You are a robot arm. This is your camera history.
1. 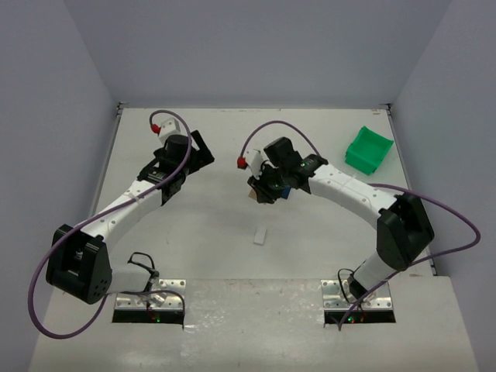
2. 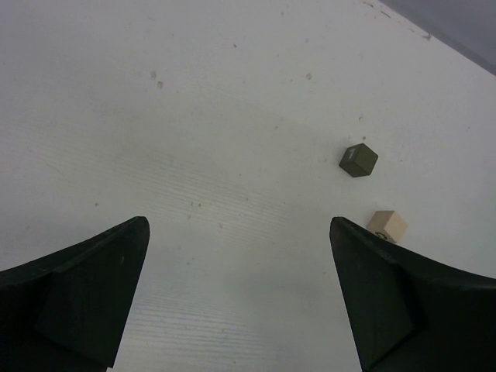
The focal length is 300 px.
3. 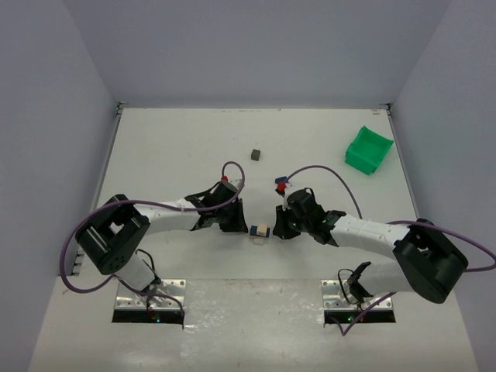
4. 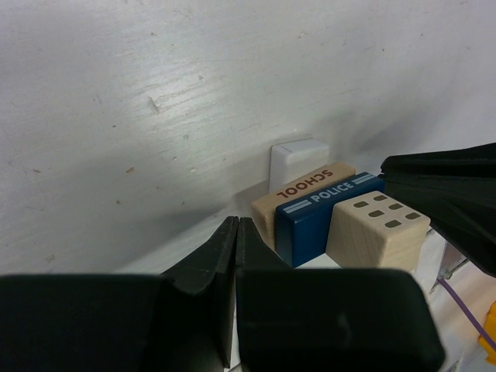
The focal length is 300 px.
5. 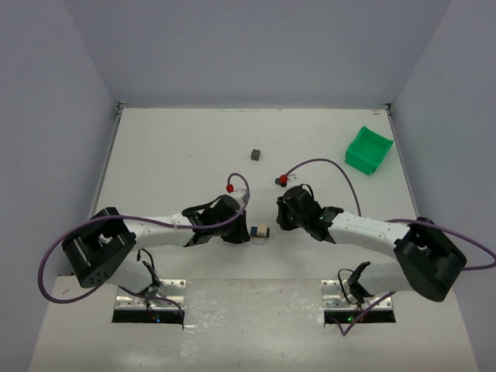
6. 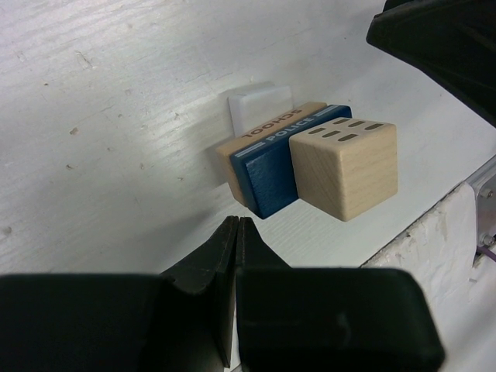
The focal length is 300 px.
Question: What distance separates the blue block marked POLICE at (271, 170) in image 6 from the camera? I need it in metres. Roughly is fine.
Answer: 0.12

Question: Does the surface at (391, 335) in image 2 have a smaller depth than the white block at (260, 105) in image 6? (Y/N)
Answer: Y.

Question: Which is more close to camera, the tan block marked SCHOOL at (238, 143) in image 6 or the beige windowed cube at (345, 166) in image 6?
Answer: beige windowed cube

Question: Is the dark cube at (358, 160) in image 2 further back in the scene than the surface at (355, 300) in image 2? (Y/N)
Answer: Y.

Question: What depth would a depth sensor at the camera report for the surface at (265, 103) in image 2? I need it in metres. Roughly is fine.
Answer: 0.35

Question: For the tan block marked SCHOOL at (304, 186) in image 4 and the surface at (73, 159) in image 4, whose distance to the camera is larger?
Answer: tan block marked SCHOOL at (304, 186) in image 4

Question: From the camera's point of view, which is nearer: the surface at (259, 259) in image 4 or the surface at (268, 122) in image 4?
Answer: surface at (259, 259) in image 4

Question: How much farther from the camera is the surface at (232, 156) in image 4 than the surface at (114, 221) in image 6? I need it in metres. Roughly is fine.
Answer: 0.02

